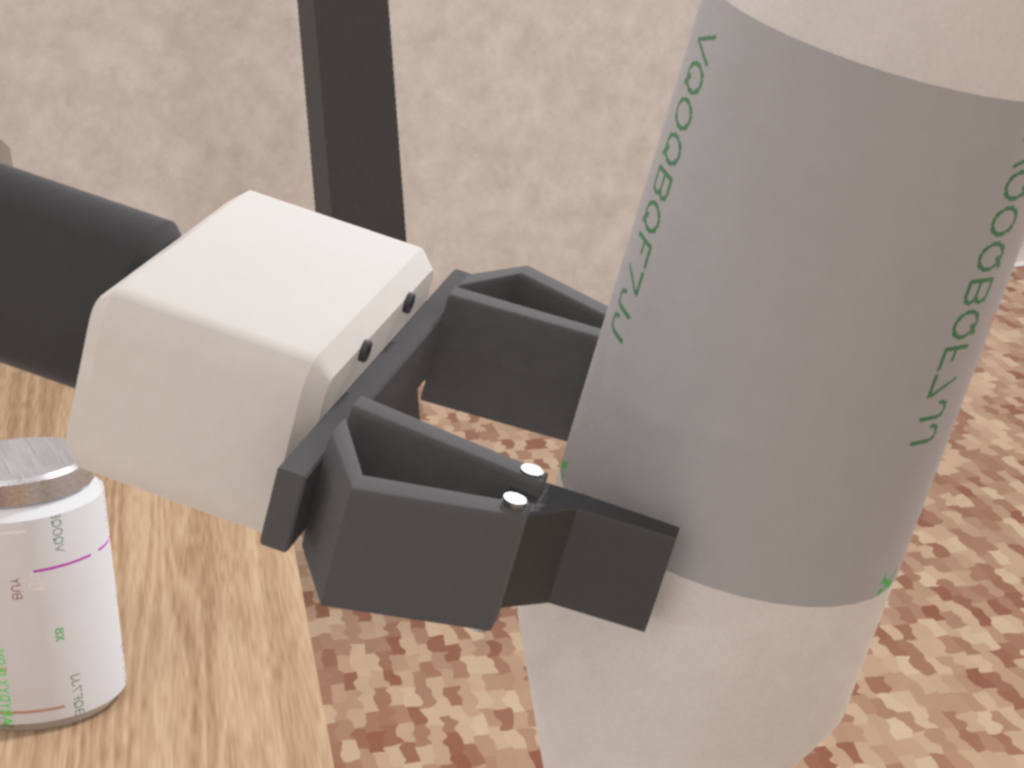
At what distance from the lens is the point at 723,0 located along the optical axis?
420 mm

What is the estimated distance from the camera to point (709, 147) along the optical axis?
423 mm

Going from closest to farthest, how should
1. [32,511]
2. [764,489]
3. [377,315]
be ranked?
[764,489] → [377,315] → [32,511]

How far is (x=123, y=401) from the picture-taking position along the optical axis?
45.1 cm

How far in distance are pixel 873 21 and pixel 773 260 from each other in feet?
0.161

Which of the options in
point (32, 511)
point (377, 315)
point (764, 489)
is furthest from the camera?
point (32, 511)

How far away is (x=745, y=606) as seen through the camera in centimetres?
44.4

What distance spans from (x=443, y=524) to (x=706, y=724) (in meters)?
0.078

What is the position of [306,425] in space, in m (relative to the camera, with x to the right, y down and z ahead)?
(-0.041, 0.008, 0.445)

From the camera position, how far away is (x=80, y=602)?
1113 millimetres

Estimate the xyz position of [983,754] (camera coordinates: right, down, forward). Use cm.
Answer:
(64.2, 50.4, 300.2)

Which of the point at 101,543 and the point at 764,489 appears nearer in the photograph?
the point at 764,489

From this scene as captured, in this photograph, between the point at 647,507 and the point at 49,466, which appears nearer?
the point at 647,507

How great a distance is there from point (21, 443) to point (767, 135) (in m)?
0.800

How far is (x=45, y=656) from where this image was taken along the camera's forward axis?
1.108 m

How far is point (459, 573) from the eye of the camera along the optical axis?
1.389 feet

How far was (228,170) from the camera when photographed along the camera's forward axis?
478.8cm

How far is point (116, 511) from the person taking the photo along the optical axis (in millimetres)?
1460

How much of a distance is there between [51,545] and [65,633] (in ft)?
0.156

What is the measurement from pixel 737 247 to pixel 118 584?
0.956 metres

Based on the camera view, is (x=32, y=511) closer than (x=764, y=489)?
No

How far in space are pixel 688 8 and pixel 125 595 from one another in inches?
161.66

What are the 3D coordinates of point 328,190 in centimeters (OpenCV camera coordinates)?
(-29.2, -30.8, 350.5)
